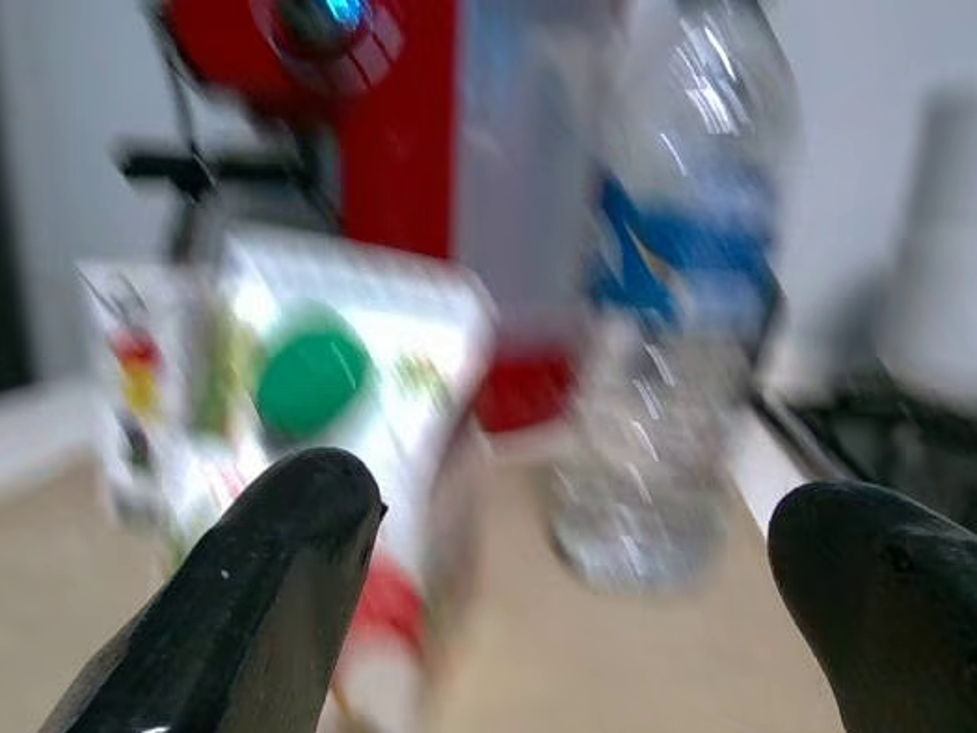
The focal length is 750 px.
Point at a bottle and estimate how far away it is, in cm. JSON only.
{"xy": [702, 110], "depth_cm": 21.1}
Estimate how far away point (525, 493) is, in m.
0.330
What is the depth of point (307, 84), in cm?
37.9
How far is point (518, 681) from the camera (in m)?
0.201
